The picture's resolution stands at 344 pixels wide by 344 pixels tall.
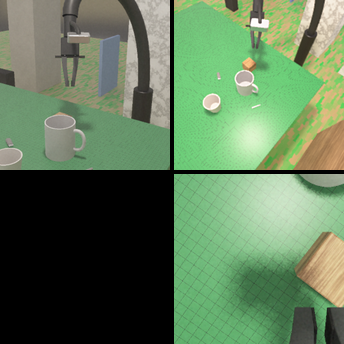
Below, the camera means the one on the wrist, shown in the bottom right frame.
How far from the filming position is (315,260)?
0.851 ft

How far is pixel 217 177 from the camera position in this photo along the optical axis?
313 millimetres

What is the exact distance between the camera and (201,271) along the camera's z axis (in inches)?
12.81

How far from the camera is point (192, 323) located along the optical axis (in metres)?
0.333

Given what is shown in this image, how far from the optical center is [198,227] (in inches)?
12.61

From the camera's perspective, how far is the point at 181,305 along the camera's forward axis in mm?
331

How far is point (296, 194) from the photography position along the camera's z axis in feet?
1.009

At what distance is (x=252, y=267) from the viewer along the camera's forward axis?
1.051 ft

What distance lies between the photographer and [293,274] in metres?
0.317
